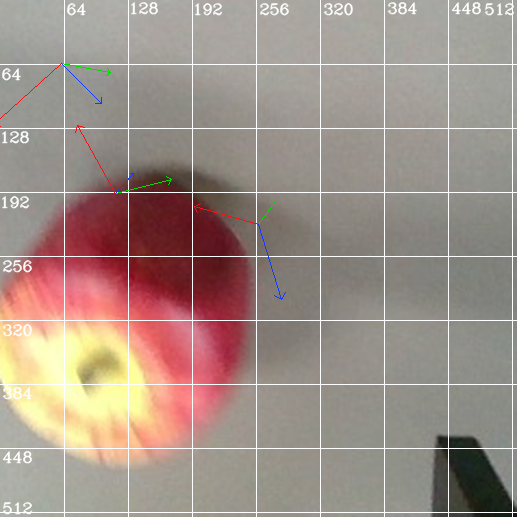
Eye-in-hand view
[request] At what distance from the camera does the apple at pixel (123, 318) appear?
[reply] 0.208 m
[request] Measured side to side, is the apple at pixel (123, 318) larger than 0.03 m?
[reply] yes
